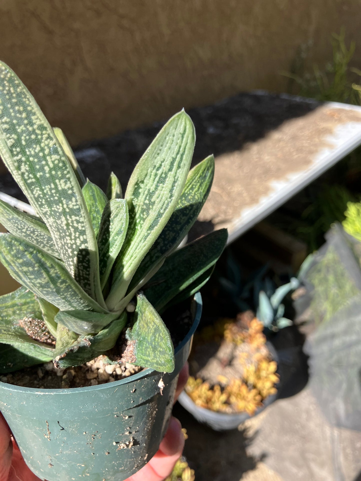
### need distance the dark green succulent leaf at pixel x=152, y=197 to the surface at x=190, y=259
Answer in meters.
They're about 0.05m apart.

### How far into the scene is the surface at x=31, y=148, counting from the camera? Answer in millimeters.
It's 199mm away.

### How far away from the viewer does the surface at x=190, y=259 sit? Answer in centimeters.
Its depth is about 25cm.

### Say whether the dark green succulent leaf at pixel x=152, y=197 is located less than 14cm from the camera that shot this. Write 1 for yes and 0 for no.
0

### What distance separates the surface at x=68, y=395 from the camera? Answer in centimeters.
Roughly 22cm from the viewpoint.

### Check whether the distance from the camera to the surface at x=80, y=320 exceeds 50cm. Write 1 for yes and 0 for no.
0

